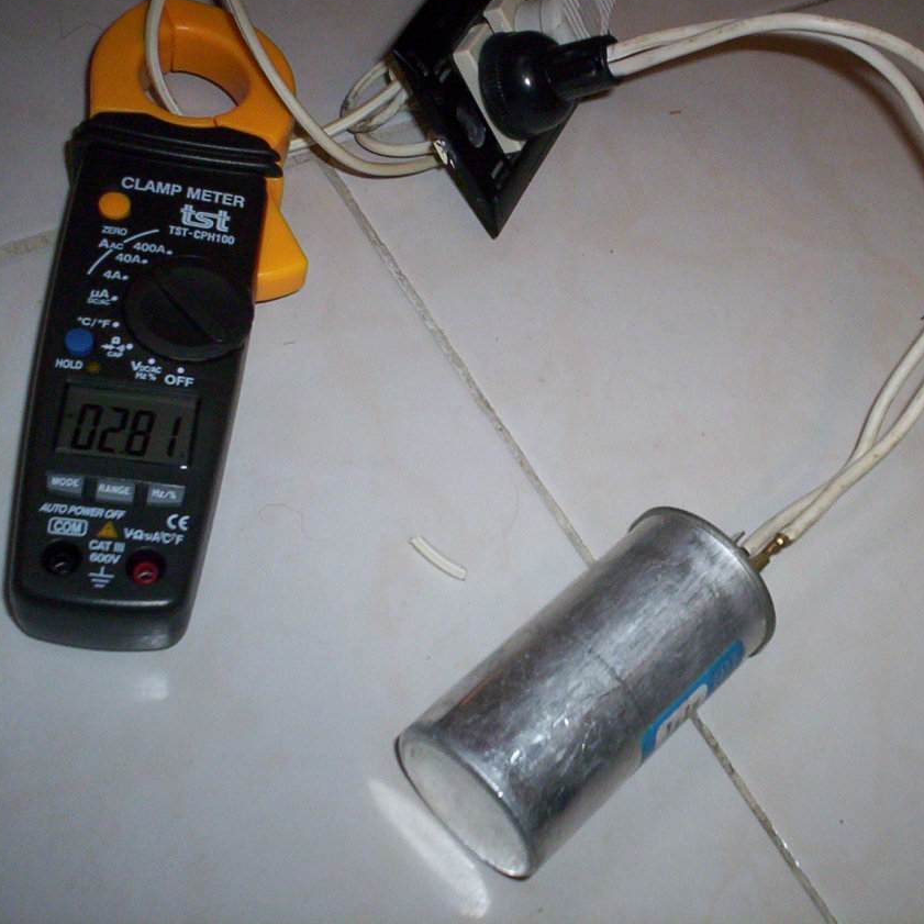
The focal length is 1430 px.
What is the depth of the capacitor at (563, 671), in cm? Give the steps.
Edges: (443, 826), (732, 540)
Actual size ≈ 10.0 cm
Size in pixels = √((732 − 443)² + (826 − 540)²) = 407 px
Depth = focal length × actual size ÷ size in pixels = 1430 × 10.0 ÷ 407 = 35.1 cm
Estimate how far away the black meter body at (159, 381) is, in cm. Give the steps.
Edges: (180, 124), (88, 648)
Actual size ≈ 13.7 cm
Size in pixels = √((180 − 88)² + (648 − 124)²) = 532 px
Depth = focal length × actual size ÷ size in pixels = 1430 × 13.7 ÷ 532 = 36.8 cm
